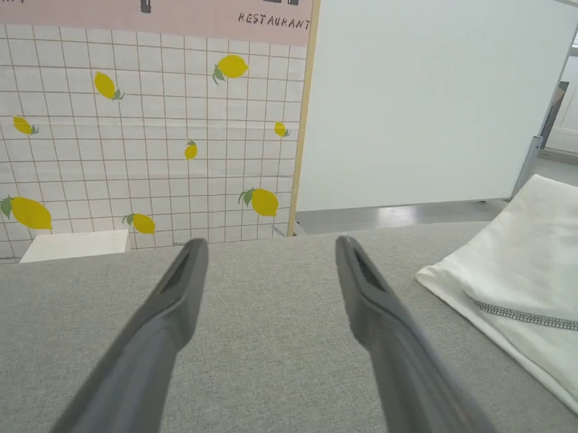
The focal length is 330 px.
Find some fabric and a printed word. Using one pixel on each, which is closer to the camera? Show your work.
Fabric: pixel (569, 289), depth ~ 28.2 cm
Printed word: pixel (253, 18), depth ~ 73.6 cm
Comparison: 28.2 < 73.6
Closer to the camera: fabric
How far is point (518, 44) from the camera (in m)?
1.150
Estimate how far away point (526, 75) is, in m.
1.221
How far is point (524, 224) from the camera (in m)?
0.341
